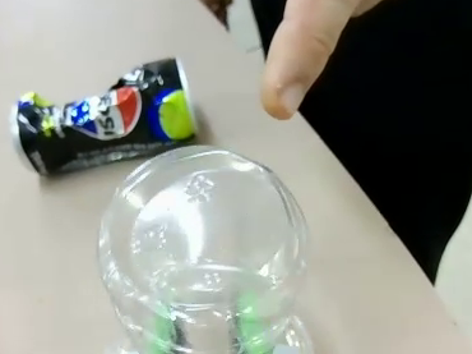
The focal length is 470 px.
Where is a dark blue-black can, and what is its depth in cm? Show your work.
Position in the image: (105, 116)
Endpoints: (16, 143), (191, 99)
Span in the image = sqrt((191 - 16)**2 + (143 - 99)**2) = 180 px
Actual span ~ 10.7 cm
Depth = focal length * actual span / span in the image = 470 * 10.7 / 180 = 27.9 cm
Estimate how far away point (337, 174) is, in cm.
25.2
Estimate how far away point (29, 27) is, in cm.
48.4
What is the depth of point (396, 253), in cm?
21.1
